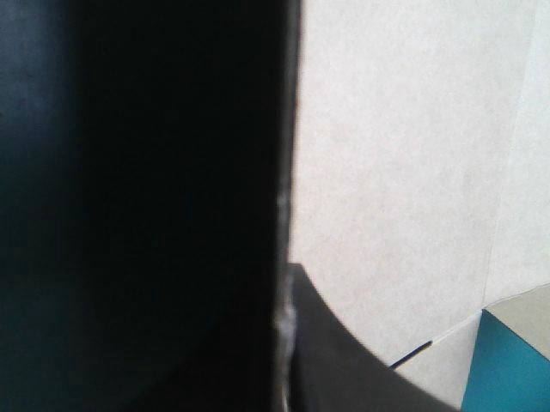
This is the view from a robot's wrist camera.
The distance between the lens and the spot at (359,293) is 8.5 inches.
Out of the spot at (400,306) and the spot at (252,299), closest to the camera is the spot at (252,299).
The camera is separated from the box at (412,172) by 8.5 inches.
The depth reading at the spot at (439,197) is 9.2 inches.
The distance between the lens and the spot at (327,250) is 7.7 inches.
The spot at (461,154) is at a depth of 9.3 inches.
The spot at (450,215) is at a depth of 9.6 inches.
